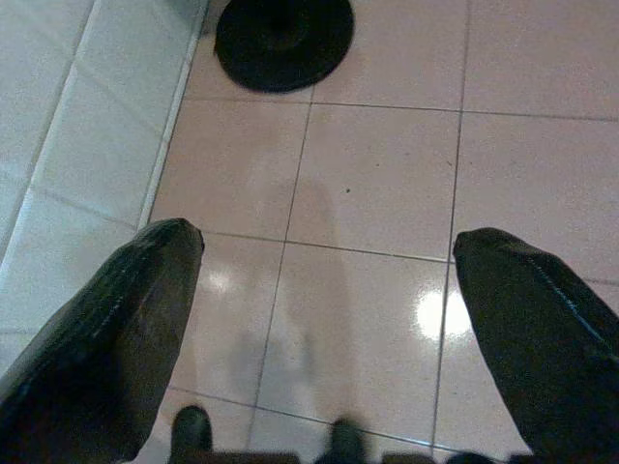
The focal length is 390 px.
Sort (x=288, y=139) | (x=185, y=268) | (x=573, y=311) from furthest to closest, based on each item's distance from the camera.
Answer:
(x=288, y=139), (x=185, y=268), (x=573, y=311)

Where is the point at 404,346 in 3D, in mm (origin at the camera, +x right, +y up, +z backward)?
(165, -203, -668)

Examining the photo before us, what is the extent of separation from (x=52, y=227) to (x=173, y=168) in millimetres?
283

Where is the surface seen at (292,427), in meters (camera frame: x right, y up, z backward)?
(-0.024, -0.335, -0.656)

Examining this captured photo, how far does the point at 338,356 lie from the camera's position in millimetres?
679

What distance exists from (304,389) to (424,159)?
1.537 feet

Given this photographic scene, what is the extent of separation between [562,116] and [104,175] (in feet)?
2.73

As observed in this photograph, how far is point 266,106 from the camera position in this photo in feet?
2.73

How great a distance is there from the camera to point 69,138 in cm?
59.6

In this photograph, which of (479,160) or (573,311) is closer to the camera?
(573,311)

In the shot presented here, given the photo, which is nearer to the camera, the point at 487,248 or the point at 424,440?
the point at 487,248

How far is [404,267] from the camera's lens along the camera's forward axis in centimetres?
70.3

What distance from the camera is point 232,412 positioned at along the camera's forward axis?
0.67 m

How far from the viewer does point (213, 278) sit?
74.6 centimetres

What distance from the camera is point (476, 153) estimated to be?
0.74 m

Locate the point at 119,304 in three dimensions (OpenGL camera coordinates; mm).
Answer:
(-31, -13, -64)

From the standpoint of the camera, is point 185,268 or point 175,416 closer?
point 185,268

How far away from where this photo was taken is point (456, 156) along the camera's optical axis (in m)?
0.74

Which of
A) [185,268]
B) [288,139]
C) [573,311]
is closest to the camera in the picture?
[573,311]

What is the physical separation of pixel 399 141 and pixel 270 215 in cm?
28.9

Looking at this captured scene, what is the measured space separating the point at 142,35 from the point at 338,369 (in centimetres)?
69.4

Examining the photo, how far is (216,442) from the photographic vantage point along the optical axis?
66.3cm

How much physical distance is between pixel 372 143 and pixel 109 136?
478mm
